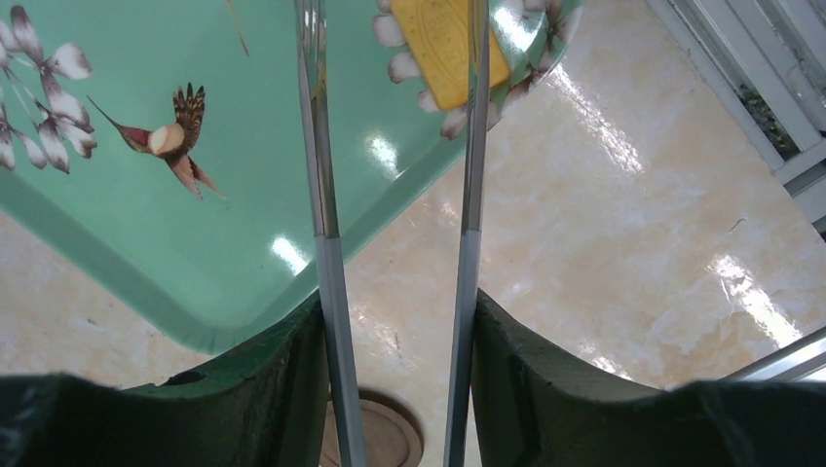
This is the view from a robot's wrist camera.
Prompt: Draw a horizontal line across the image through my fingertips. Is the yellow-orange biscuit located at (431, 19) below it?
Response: No.

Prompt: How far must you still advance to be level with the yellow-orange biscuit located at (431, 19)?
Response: Approx. 11.0 cm.

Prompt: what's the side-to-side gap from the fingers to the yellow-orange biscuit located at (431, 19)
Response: 1.2 cm to the right.

